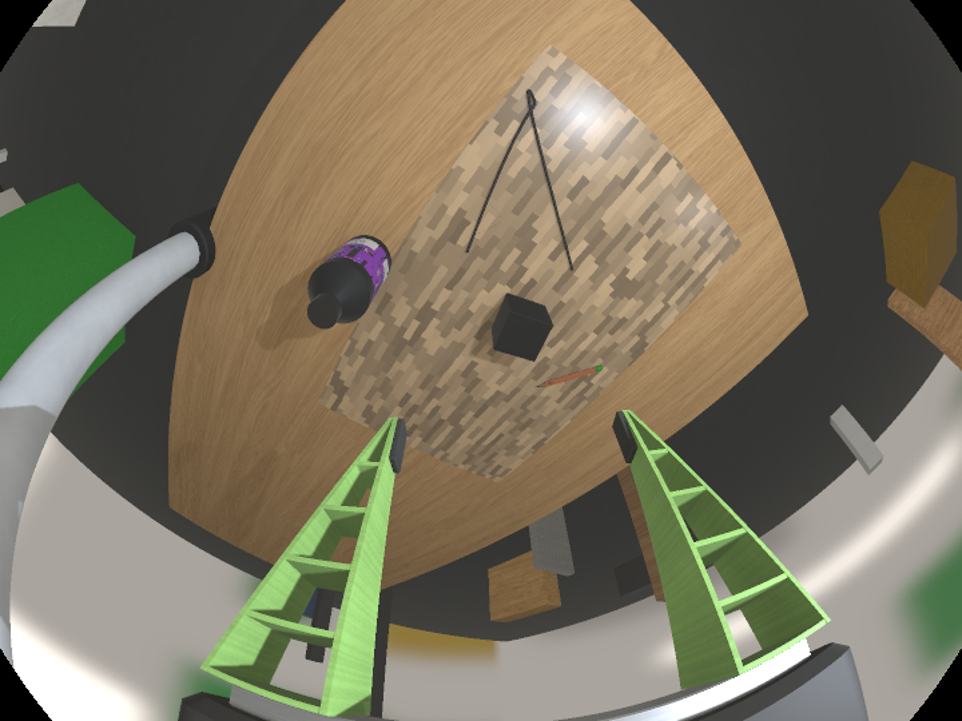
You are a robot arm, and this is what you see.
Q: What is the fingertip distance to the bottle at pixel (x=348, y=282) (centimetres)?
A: Measured at the fingertips, my distance to the bottle at pixel (x=348, y=282) is 24.5 cm.
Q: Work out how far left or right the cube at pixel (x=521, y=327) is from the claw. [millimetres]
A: Measured left/right from the fingertips, the cube at pixel (x=521, y=327) sits 40 mm to the right.
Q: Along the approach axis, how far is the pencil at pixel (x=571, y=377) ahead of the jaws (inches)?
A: The forward offset of the pencil at pixel (x=571, y=377) from the gripper's fingertips along the gripper's pointing direction is 12.4 in.
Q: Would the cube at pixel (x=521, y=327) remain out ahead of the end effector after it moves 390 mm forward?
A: no
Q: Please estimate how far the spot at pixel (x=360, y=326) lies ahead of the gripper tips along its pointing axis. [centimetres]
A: Looking down the gripper's axis, the fingertips are behind the spot at pixel (x=360, y=326) by 31.9 cm.
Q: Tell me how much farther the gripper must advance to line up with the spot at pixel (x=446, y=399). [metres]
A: In the pointing direction, the distance still to close between the jaws and the spot at pixel (x=446, y=399) is 0.320 m.
